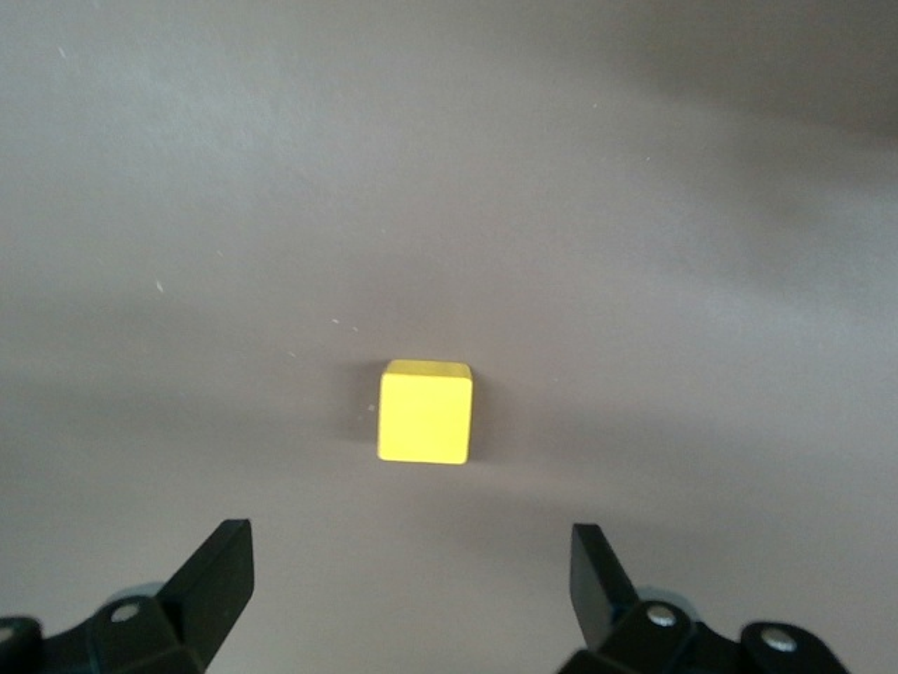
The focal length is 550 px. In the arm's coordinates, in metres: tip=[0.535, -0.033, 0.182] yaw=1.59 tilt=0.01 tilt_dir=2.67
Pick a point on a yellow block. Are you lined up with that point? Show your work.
Yellow block: pixel (425, 393)
Going straight down, the gripper lands at: (429, 421)
Offset right in the picture ≈ -0.002 m
Offset up in the picture ≈ 0.016 m
Picture right, in the arm's axes = (cos(yaw), sin(yaw)) = (cos(1.59), sin(1.59)) = (-0.019, 1.000)
Picture up, in the arm's axes = (-sin(yaw), cos(yaw)) = (-1.000, -0.019)
Move = offset right · picture right + offset up · picture up = -0.002 · (-0.019, 1.000) + 0.016 · (-1.000, -0.019) = (-0.016, -0.002) m
Target = tip + move = (0.535, -0.033) + (-0.016, -0.002) = (0.519, -0.035) m
Distance to move = √((-0.016)² + (-0.002)²) = 0.016 m
Lined up (within 0.02 m)? 0.016 < 0.02, so yes
